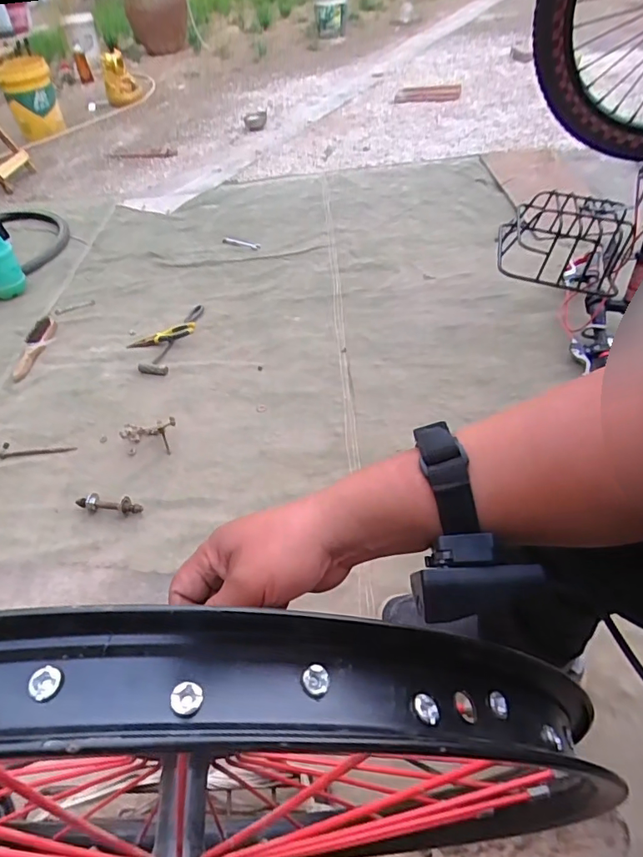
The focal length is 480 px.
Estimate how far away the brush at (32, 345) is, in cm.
133.1
